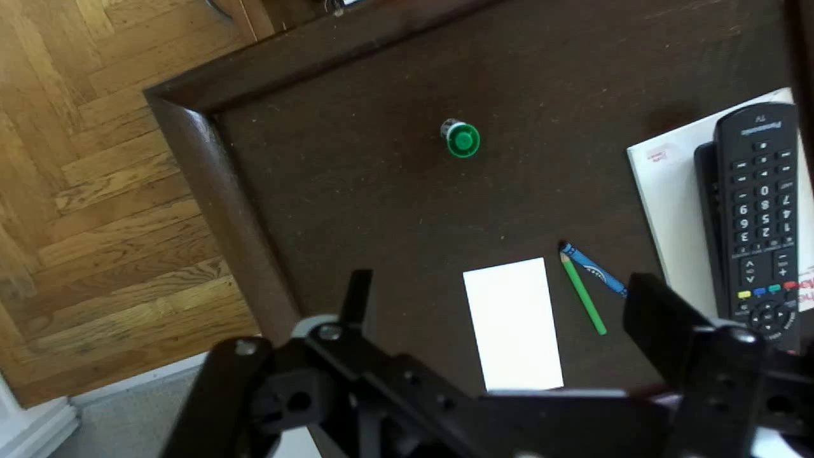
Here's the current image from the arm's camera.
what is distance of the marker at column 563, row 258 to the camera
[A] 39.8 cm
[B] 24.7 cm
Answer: [A] 39.8 cm
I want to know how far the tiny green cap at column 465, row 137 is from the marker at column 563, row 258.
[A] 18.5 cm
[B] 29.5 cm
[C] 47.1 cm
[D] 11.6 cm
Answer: [A] 18.5 cm
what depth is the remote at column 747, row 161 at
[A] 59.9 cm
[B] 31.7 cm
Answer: [B] 31.7 cm
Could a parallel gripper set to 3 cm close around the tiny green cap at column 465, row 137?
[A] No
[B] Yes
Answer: [B] Yes
